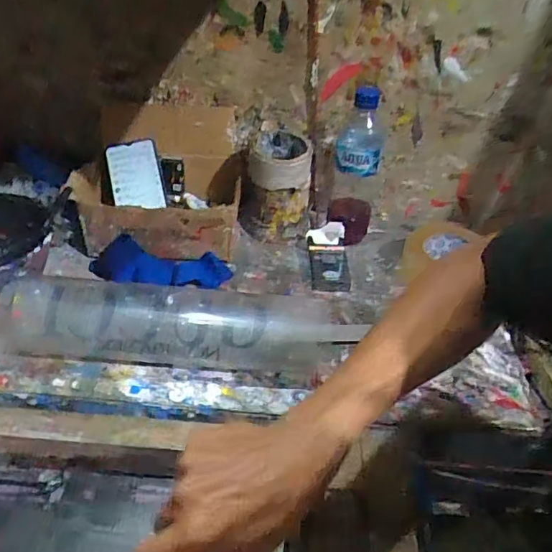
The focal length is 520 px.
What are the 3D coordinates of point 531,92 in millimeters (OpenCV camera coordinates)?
(357, -256, 728)

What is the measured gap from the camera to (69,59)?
70.1 centimetres

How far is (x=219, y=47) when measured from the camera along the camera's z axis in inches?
27.76

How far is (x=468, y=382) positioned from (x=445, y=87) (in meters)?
0.41

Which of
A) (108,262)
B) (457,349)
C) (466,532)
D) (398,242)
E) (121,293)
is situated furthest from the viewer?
(398,242)

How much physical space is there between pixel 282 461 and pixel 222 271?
1.309ft

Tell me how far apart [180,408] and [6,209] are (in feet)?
1.16

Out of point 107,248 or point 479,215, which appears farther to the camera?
point 479,215

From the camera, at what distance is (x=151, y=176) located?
74.1 cm

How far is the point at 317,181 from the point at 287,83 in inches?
6.38

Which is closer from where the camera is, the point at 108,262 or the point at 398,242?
the point at 108,262

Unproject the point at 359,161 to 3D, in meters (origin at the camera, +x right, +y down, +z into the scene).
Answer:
(0.110, -0.152, 0.689)

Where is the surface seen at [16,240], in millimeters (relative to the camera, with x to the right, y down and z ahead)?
(-336, -46, 675)

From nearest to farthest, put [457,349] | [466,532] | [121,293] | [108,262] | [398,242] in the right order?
[457,349]
[466,532]
[121,293]
[108,262]
[398,242]

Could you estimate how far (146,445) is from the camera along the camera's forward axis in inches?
18.22

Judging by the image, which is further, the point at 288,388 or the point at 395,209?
the point at 395,209

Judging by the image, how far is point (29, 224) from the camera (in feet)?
2.21

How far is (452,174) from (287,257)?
0.966 feet

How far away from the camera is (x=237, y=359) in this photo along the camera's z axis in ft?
1.85

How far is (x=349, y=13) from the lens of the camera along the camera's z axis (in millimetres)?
666

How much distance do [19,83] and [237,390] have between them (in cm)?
52.9

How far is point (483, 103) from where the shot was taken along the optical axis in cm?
74.0

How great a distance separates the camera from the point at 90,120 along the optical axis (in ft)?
2.51
